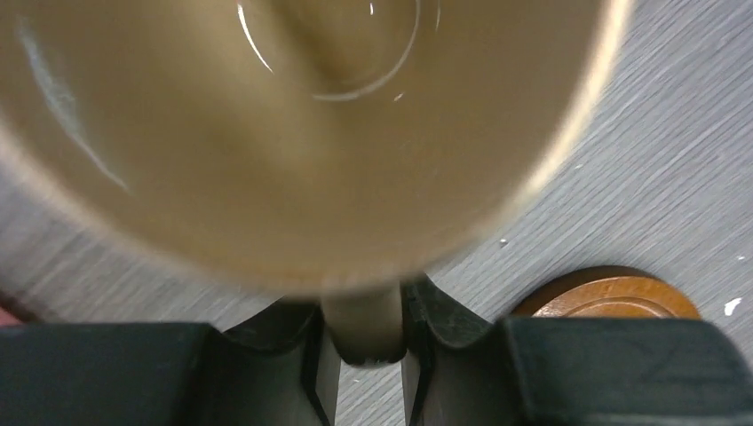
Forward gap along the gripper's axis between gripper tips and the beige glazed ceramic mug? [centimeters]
The beige glazed ceramic mug lies ahead of the gripper tips, along the gripper axis, by 4.0cm.
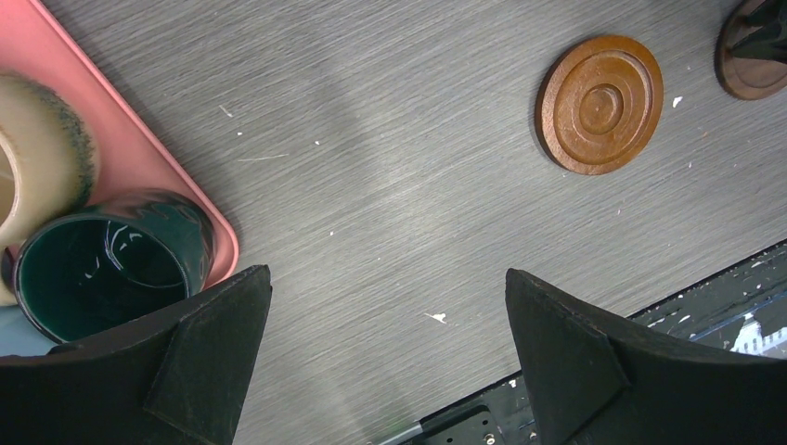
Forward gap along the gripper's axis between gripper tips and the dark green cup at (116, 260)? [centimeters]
The dark green cup at (116, 260) lies ahead of the gripper tips, along the gripper axis, by 8.4cm.
